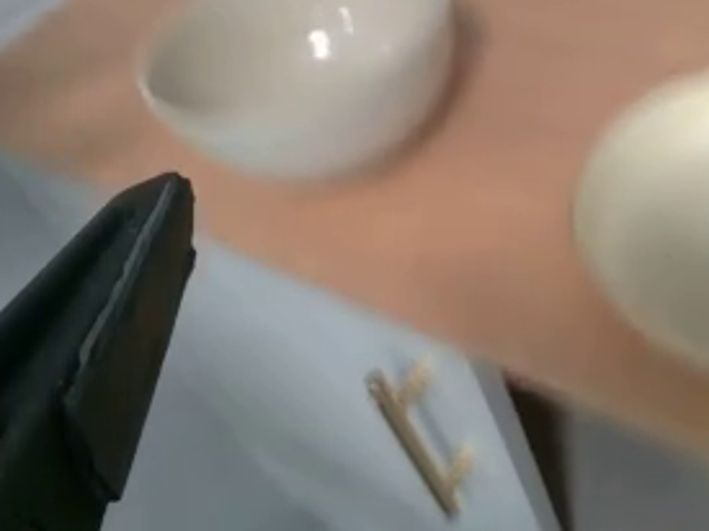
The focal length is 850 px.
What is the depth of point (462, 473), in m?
0.456
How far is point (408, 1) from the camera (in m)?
0.393
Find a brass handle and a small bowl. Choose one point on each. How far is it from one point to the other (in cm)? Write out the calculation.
Brass handle: pixel (395, 398), depth ≈ 39.5 cm
Small bowl: pixel (297, 60), depth ≈ 42.2 cm
Difference across the image ≈ 17.1 cm
Depth difference = 42.2 - 39.5 = 2.7 cm
Total distance = √(difference across the image² + depth difference²) = √(17.1² + 2.7²) = 17.3 cm
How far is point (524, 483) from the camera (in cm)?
43.6
